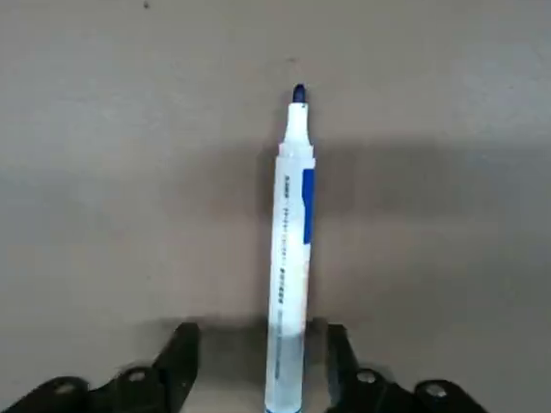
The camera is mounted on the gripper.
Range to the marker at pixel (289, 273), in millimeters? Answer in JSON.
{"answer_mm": 138}
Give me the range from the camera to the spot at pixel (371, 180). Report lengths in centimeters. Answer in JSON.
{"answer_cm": 14.6}
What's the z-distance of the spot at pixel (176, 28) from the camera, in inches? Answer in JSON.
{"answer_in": 5.5}
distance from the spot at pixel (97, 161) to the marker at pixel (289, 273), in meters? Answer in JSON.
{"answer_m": 0.085}
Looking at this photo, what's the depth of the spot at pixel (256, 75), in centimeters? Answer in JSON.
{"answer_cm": 14.1}
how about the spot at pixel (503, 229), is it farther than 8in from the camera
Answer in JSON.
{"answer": false}
